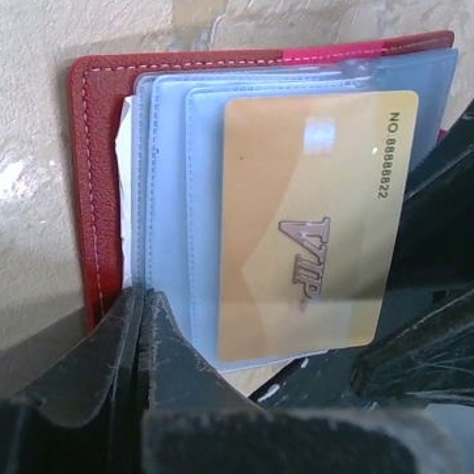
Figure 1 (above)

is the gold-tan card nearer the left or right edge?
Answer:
Right
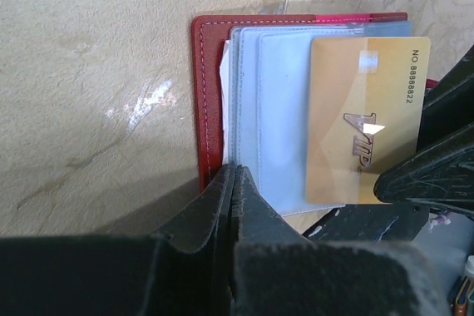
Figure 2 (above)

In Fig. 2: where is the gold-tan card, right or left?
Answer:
Right
